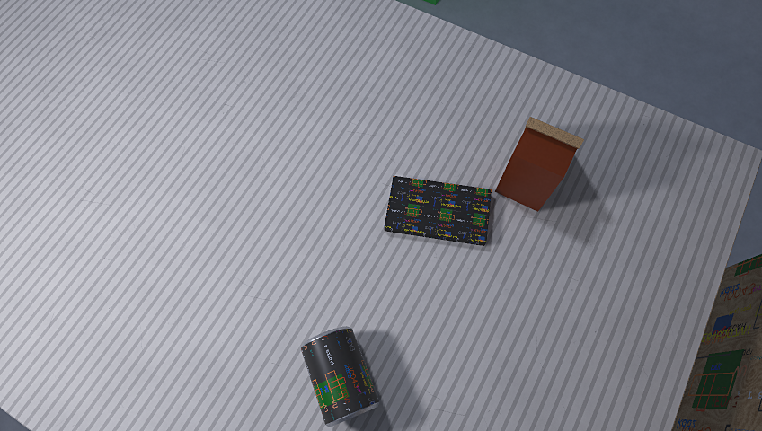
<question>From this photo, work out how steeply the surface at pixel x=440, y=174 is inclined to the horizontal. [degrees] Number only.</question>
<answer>0</answer>
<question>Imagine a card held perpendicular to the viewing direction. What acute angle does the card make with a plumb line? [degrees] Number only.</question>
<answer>69</answer>
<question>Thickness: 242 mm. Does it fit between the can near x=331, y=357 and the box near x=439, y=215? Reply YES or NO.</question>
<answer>NO</answer>
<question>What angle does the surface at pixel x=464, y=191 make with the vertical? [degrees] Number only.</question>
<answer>90</answer>
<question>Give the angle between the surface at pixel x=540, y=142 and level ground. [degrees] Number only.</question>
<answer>0</answer>
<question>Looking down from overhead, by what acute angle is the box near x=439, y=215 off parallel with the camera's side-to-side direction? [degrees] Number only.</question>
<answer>10</answer>
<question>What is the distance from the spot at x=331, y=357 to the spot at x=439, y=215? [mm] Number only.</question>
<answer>265</answer>
